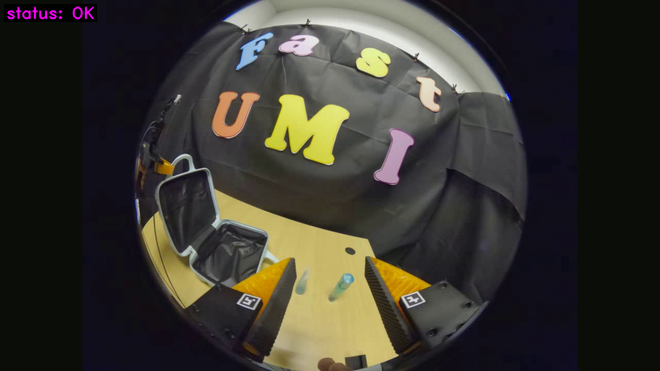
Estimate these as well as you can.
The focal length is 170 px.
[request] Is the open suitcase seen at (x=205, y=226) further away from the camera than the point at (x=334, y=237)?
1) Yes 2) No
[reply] 2) No
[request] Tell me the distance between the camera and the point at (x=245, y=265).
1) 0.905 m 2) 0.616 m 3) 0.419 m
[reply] 3) 0.419 m
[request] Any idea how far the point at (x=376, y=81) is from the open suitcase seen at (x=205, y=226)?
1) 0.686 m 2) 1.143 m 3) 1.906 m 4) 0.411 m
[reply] 2) 1.143 m
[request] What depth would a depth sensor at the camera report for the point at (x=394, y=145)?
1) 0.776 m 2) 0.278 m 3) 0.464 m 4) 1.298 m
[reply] 1) 0.776 m
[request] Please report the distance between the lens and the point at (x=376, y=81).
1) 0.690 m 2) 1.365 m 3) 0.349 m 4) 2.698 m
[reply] 1) 0.690 m
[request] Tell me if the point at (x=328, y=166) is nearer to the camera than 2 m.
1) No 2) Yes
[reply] 2) Yes
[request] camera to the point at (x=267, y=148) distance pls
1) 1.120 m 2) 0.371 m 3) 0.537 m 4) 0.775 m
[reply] 4) 0.775 m
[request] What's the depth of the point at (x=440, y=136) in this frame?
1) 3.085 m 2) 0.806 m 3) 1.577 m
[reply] 2) 0.806 m
